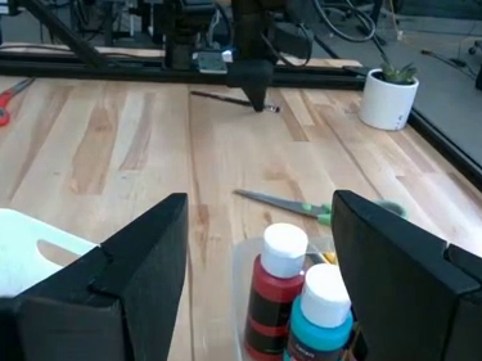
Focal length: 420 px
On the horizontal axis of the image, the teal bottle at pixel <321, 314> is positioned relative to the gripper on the right.
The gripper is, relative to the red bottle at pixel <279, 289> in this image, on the left.
